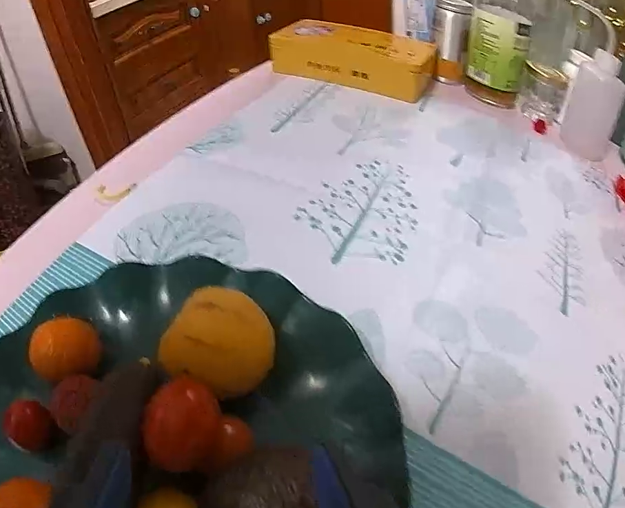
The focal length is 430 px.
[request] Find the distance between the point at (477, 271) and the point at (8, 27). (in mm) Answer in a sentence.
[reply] They're about 1280 mm apart.
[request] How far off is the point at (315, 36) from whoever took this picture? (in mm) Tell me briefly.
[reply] Depth: 459 mm.
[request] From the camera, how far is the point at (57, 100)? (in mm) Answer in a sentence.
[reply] It's roughly 1002 mm from the lens.
